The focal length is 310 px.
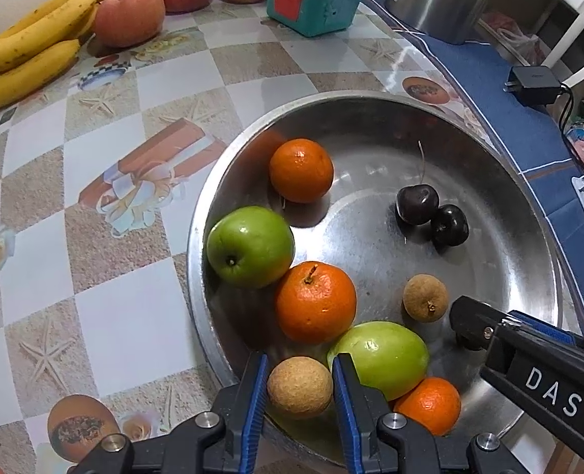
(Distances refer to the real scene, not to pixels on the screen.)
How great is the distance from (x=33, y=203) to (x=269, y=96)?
190mm

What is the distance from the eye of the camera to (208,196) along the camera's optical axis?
5.73 inches

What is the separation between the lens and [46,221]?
0.162 m

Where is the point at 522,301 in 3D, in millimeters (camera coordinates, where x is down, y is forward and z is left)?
(39, 171, -161)

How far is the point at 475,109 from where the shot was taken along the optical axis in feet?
0.859

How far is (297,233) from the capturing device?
0.587 feet

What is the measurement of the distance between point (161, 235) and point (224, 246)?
0.225 ft

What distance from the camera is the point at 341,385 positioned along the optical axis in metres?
0.090

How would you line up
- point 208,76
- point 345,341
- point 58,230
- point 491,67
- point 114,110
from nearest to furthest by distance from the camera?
1. point 345,341
2. point 58,230
3. point 114,110
4. point 208,76
5. point 491,67

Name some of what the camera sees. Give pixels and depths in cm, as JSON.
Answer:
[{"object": "steel bowl", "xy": [196, 246], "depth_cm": 13.5}, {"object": "tan longan", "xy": [299, 388], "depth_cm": 10.2}]

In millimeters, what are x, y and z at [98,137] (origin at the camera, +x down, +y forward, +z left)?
(-78, 190, 140)

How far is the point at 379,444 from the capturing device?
6.2 cm

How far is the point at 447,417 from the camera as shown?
115 mm

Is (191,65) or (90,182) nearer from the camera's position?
(90,182)

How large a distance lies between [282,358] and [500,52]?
59.2 centimetres

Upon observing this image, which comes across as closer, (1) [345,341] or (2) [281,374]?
(2) [281,374]

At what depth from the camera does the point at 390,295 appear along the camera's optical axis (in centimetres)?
17.1

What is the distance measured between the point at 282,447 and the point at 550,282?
198 millimetres
